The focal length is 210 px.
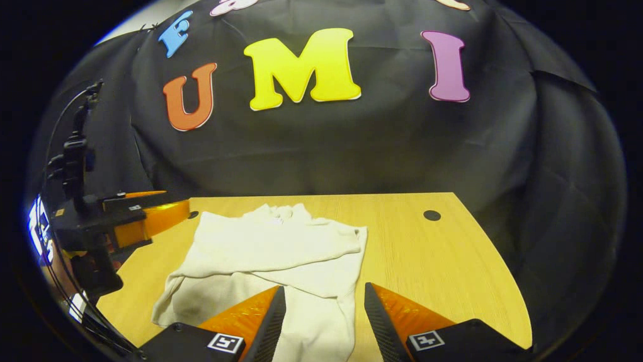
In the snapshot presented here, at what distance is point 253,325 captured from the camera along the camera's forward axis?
8.0 centimetres

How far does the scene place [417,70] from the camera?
484mm

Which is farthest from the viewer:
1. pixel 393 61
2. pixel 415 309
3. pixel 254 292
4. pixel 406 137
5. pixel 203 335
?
pixel 406 137

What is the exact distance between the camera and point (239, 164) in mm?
724

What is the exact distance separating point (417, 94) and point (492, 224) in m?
0.670

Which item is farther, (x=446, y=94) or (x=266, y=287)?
(x=446, y=94)

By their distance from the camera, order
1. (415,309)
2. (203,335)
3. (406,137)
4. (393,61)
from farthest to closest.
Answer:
(406,137) → (393,61) → (415,309) → (203,335)

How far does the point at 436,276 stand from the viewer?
0.321m

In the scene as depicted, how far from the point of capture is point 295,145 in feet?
2.189

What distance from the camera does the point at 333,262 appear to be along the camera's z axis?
0.389 meters

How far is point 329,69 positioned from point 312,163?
359 millimetres

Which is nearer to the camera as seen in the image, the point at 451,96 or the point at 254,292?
the point at 254,292

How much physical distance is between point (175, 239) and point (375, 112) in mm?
815

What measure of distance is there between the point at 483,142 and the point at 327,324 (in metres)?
0.771

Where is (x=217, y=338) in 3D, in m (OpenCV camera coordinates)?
(-0.050, 0.080, 0.056)

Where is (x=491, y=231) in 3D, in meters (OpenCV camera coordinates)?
(0.744, 0.221, 0.625)

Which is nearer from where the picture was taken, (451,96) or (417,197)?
(451,96)

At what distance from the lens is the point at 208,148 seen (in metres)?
0.706

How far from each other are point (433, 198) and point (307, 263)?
0.503m

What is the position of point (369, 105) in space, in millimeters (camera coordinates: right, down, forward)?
(145, -264, 570)

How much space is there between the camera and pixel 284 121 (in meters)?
0.629

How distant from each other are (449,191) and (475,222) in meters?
0.217

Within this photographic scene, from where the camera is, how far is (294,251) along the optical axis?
418mm
